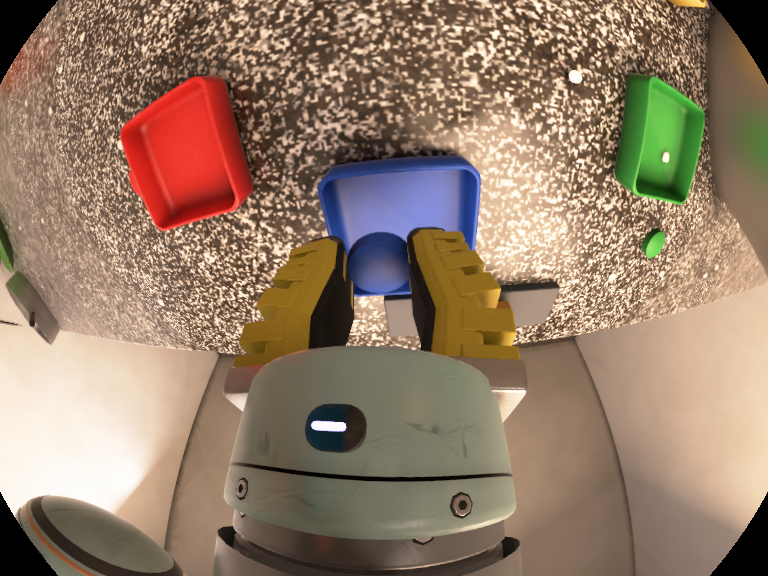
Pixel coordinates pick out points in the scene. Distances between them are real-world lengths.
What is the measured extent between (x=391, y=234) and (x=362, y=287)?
0.030 m

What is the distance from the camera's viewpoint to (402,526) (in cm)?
2.4

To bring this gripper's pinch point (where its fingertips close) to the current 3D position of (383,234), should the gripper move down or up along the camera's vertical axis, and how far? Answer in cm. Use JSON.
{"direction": "up", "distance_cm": 1.8}

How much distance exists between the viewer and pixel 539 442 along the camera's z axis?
4.138ft

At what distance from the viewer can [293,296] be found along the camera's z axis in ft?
0.282

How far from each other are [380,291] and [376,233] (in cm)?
3.0

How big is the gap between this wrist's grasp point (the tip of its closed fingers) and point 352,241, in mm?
73

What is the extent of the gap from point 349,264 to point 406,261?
2.6 cm

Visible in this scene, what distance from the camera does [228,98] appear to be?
10.8cm

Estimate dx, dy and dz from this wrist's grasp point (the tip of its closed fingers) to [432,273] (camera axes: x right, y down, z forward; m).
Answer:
(0.019, 0.001, -0.030)

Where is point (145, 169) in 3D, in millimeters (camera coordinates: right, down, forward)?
(-178, -88, 123)

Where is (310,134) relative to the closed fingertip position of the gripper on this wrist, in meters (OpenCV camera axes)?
(-0.042, -0.085, 0.016)

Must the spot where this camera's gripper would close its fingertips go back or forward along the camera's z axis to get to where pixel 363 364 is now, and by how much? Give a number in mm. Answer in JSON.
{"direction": "back", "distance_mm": 75}

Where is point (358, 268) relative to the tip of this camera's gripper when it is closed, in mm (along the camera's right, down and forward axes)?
(-9, -3, 1)

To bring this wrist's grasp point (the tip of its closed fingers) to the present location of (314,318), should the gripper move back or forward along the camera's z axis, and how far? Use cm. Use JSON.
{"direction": "back", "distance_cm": 3.7}

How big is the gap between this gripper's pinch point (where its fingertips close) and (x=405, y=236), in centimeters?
7.0

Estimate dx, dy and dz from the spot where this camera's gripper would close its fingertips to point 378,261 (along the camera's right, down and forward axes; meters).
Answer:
(0.000, -0.006, 0.000)

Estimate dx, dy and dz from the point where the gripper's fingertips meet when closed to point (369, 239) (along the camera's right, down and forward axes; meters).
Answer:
(-0.004, -0.015, -0.003)

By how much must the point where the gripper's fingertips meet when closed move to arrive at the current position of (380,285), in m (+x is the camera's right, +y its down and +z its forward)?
(0.001, 0.005, 0.010)

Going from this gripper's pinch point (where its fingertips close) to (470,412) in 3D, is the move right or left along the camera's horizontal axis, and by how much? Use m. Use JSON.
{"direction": "right", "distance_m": 0.018}
